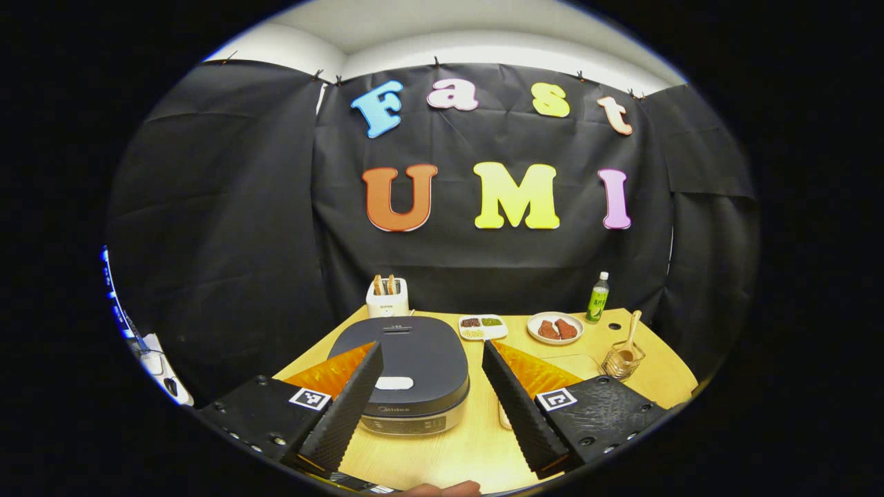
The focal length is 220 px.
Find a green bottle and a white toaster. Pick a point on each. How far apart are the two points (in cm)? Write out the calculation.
Green bottle: at (598, 297), depth ~ 58.5 cm
White toaster: at (387, 297), depth ~ 56.2 cm
Gap in the image plane ~ 67.5 cm
Depth gap = 58.5 - 56.2 = 2.3 cm
Distance = sqrt(gap in the image plane**2 + depth gap**2) = sqrt(67.5**2 + 2.3**2) = 67.5 cm
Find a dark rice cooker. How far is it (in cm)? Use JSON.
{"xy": [407, 373], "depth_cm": 22.6}
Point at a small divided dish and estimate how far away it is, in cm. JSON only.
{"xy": [482, 326], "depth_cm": 66.3}
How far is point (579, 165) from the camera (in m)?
0.725
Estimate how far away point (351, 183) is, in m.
0.839
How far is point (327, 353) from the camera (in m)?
0.499
